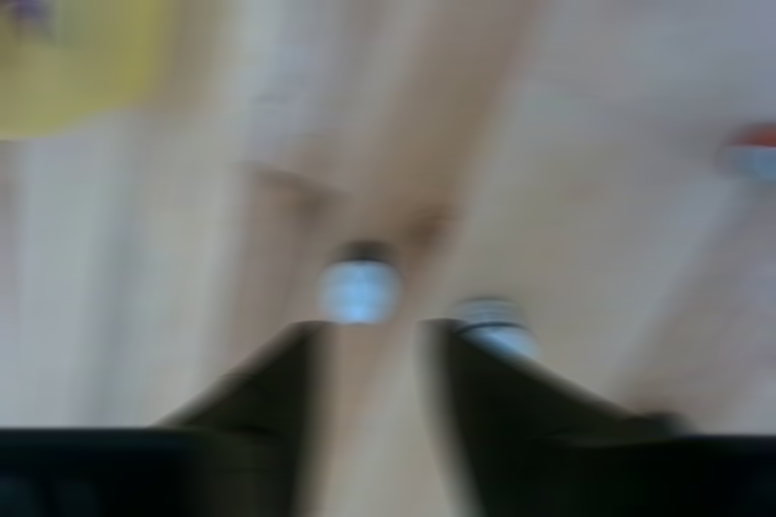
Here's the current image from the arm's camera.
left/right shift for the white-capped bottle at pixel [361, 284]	left 0.3 cm
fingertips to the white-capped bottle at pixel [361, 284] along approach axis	4.6 cm
